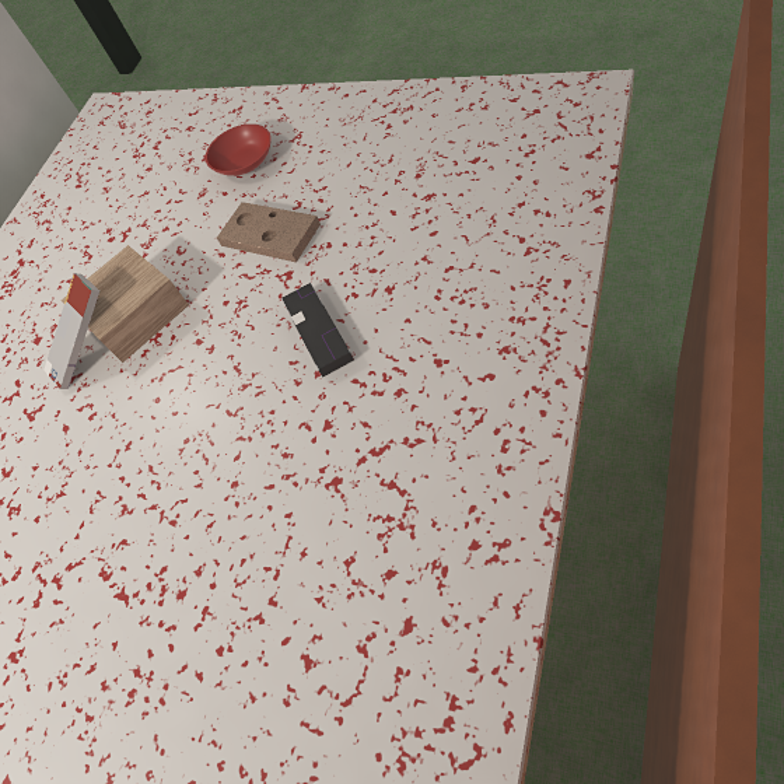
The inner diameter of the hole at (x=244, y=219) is 0.02 metres.
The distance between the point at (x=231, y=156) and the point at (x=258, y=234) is 0.18 metres.
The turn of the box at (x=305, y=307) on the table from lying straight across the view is 64°.
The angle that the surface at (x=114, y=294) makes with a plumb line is 90°.
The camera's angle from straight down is 34°.
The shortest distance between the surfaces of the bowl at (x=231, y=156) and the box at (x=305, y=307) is 0.23 metres.
